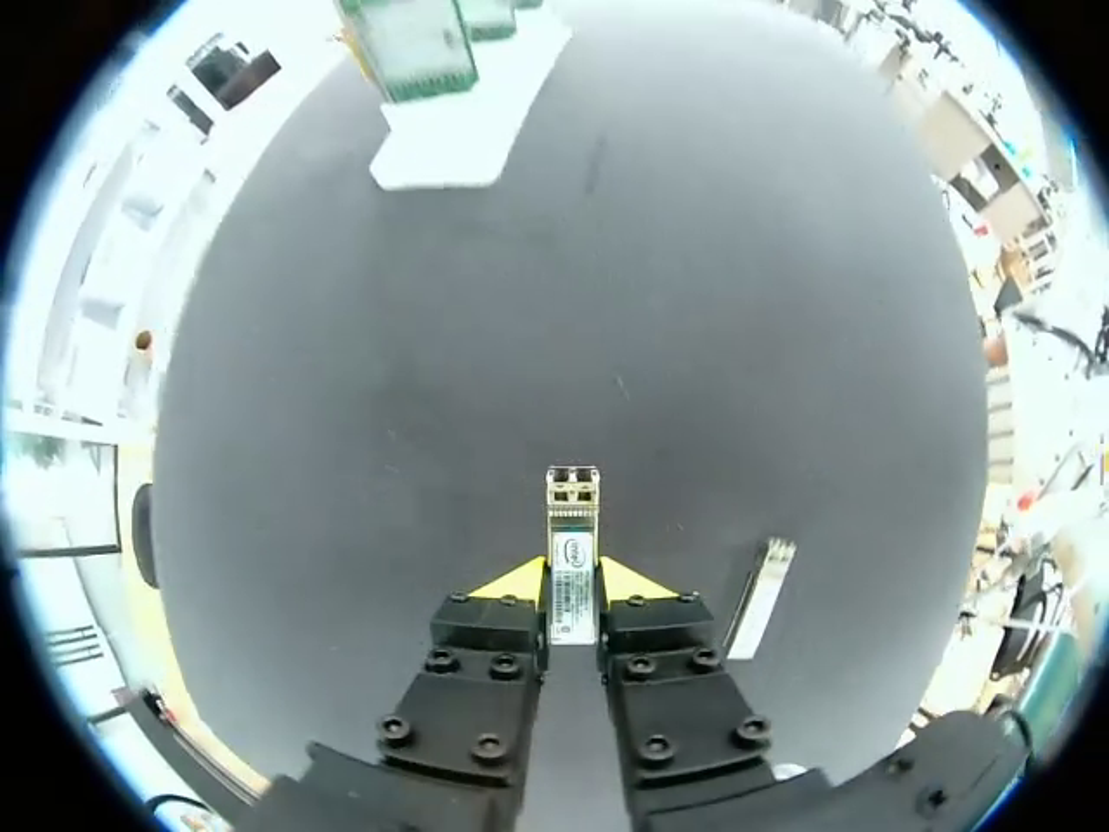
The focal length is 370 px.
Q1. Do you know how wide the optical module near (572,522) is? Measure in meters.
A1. 0.016 meters

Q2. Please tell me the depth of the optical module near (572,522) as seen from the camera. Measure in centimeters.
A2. 10.3 centimeters

